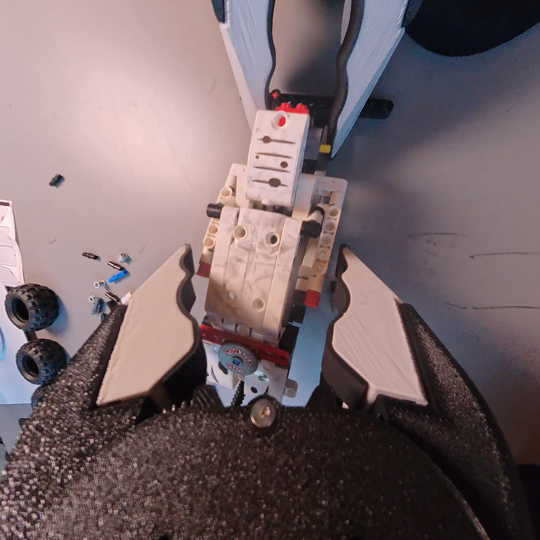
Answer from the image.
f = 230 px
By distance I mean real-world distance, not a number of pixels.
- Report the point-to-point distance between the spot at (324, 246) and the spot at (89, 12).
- Approximately 0.285 meters.
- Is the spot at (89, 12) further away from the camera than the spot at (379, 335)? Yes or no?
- Yes.
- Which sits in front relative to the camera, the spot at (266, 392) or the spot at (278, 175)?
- The spot at (278, 175).
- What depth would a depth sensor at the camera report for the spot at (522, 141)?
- Approximately 0.137 meters.
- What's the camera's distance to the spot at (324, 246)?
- Approximately 0.122 meters.
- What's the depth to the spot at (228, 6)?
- Approximately 0.096 meters.
